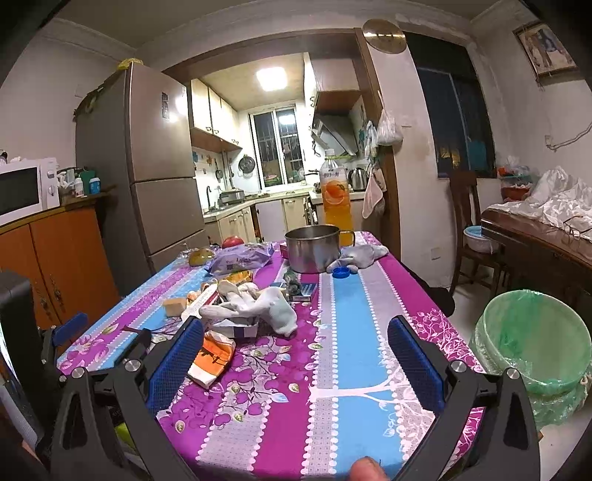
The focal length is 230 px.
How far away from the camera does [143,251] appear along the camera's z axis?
3.003ft

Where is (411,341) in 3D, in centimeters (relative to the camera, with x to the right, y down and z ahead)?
(5.1, 3.9, 8.5)

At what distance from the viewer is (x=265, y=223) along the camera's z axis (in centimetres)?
329.9

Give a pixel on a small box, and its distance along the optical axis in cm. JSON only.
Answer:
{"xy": [237, 328], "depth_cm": 30.7}

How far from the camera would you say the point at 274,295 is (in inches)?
13.42

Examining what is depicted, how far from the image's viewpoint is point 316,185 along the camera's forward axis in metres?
2.356

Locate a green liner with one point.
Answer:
(532,345)

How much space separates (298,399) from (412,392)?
0.425 ft

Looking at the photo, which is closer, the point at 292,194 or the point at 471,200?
the point at 471,200

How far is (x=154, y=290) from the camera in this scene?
0.579 meters

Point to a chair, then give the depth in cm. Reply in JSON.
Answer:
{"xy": [469, 221], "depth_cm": 134.4}

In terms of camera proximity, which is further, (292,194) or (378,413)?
(292,194)

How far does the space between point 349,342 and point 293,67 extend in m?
2.886

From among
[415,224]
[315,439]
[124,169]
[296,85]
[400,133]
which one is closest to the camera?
[315,439]

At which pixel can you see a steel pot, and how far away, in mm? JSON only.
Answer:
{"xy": [312, 248], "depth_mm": 524}

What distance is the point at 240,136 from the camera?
332.0 cm

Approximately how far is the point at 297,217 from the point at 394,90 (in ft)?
7.353

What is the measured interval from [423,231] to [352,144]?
49.78 inches

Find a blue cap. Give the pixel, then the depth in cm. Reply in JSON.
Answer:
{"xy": [340, 273], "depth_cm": 50.4}

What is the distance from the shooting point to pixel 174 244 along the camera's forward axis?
43.16 inches

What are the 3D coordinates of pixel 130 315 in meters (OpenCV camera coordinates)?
(-0.411, 0.156, 0.444)

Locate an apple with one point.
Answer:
(232, 243)

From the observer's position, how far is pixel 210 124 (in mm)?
2126
